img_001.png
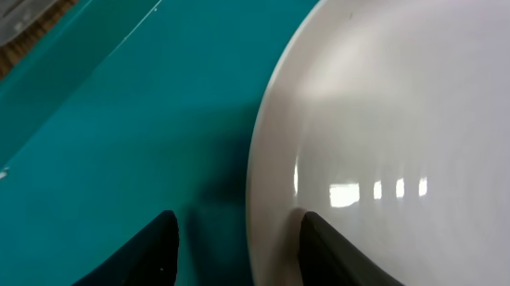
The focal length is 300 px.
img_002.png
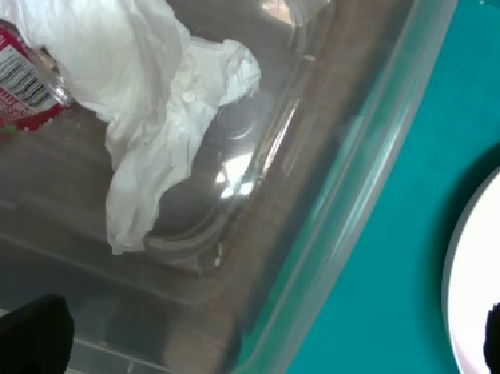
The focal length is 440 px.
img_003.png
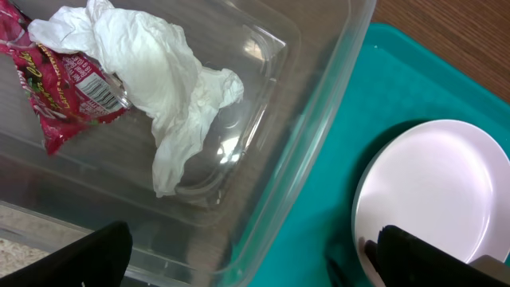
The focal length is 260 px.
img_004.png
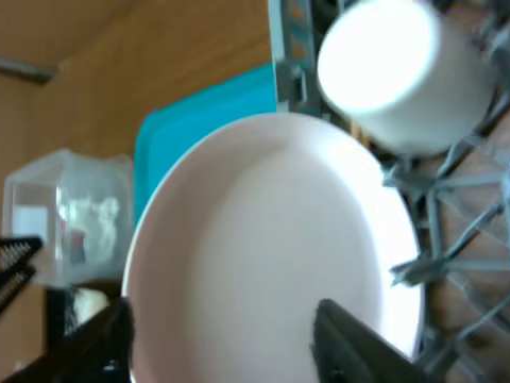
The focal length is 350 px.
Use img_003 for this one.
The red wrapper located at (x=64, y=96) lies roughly 6.1in from the fingertips.
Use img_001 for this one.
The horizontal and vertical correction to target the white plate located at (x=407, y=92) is 2.4in right and 1.4in up.
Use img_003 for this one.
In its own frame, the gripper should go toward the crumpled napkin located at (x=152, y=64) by 2.4in left and 1.8in up.
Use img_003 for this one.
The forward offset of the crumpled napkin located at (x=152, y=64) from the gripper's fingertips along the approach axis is 3.6in.
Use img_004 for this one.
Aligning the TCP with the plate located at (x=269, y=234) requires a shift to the right.
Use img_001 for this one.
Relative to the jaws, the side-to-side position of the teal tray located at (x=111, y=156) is 1.9in left.
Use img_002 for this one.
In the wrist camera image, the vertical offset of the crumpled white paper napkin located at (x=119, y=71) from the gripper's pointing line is 1.3in up.
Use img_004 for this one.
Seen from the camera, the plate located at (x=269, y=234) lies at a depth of 7.7in.
